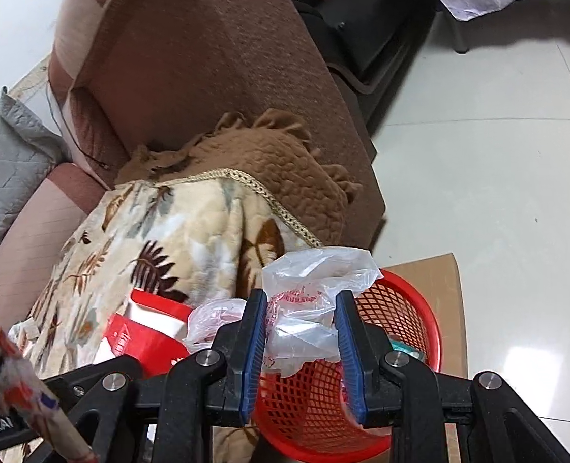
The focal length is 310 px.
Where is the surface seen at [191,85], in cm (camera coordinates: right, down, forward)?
(-16.6, -25.3, 48.6)

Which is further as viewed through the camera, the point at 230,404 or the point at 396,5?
the point at 396,5

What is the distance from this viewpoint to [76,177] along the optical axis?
0.85 meters

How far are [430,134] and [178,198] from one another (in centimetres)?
80.4

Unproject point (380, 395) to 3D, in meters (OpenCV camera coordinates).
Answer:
(0.024, 0.042, 0.069)

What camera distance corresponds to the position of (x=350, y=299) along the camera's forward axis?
0.380ft

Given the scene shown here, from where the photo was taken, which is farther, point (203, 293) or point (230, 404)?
point (203, 293)

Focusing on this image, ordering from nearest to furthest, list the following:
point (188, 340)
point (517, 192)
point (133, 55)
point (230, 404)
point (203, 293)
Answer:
point (230, 404) → point (188, 340) → point (203, 293) → point (133, 55) → point (517, 192)

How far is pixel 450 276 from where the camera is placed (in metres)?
0.44

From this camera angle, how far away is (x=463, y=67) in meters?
1.02

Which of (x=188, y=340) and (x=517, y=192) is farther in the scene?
(x=517, y=192)

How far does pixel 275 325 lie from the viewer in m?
0.12

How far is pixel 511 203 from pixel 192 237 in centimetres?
67.5

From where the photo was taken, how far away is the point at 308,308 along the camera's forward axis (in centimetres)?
12.4

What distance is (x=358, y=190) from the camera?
0.49m

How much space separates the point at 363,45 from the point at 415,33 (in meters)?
0.68

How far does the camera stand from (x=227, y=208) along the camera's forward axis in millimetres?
375

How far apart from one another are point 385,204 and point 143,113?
2.074 ft

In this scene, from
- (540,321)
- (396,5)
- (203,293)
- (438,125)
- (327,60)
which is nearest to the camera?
(203,293)

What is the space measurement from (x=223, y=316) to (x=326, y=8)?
1258 mm

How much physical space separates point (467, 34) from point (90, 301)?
6.037 feet

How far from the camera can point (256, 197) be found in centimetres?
38.6

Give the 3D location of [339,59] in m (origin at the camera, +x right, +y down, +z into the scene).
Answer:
(0.155, -0.496, 0.794)
